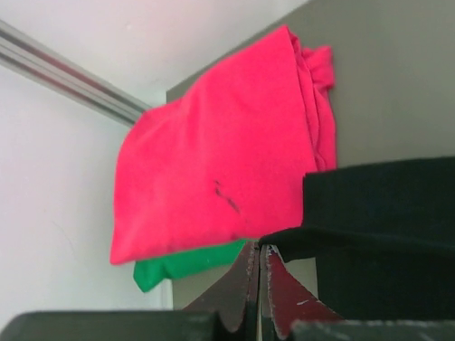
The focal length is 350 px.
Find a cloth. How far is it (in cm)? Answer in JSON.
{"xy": [203, 156], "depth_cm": 31.6}
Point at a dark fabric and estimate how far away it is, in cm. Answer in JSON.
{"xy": [425, 239], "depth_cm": 24.3}
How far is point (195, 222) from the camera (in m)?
0.294
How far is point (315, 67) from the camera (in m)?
0.330
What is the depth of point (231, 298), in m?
0.087
